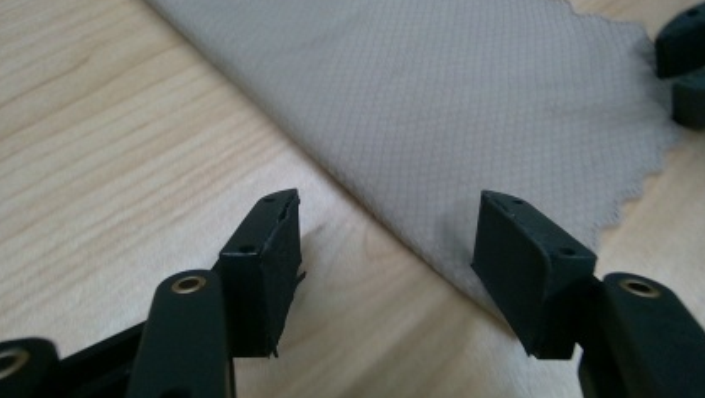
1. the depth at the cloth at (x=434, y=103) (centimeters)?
Approximately 13 centimeters.
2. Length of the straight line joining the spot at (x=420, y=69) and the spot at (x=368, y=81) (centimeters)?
Approximately 2 centimeters.
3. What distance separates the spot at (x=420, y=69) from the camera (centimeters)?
Approximately 14 centimeters.
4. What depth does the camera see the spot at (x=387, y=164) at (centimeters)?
Approximately 12 centimeters.
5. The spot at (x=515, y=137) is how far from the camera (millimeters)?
Approximately 126 millimeters.
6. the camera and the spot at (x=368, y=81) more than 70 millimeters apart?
Yes.
